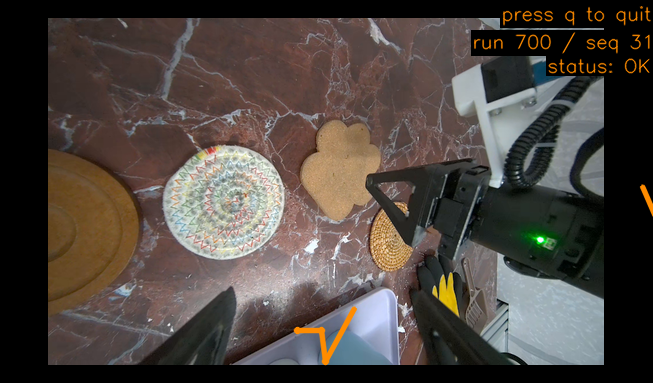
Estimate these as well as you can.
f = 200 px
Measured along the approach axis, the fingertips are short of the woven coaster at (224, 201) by 106 millimetres.
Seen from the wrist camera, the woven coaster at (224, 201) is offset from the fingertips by 96 millimetres to the left.
